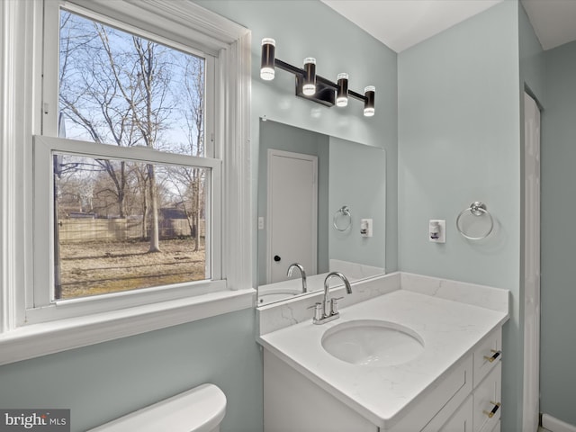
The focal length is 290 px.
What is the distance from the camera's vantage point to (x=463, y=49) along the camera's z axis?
1688 millimetres

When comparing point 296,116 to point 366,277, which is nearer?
point 296,116

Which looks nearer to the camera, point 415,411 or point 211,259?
point 415,411

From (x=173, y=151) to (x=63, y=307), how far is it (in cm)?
63

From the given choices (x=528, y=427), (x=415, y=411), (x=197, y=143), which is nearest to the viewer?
(x=415, y=411)

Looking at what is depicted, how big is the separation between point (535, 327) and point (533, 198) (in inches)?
33.1

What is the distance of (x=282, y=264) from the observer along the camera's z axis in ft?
4.49

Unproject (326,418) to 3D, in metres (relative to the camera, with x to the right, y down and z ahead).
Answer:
(0.13, 0.66, 0.95)

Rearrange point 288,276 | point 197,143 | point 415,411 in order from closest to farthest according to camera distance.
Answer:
point 415,411, point 197,143, point 288,276

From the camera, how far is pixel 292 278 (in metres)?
1.41

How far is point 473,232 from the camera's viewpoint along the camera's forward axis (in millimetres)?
1647

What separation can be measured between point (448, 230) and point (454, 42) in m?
1.12

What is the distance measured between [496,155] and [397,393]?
137cm

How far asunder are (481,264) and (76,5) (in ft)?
6.91

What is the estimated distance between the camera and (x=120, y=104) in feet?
3.31

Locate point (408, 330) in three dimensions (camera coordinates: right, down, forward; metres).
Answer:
(0.55, 0.52, 1.32)

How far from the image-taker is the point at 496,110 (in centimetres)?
156

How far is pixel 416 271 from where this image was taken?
6.26 ft

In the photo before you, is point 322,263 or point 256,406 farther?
point 322,263

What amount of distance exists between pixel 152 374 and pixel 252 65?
1.26 metres

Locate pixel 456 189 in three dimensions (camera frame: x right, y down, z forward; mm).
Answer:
(999, -157, 1716)

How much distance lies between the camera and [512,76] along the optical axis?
1.50 m

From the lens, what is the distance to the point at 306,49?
145 centimetres
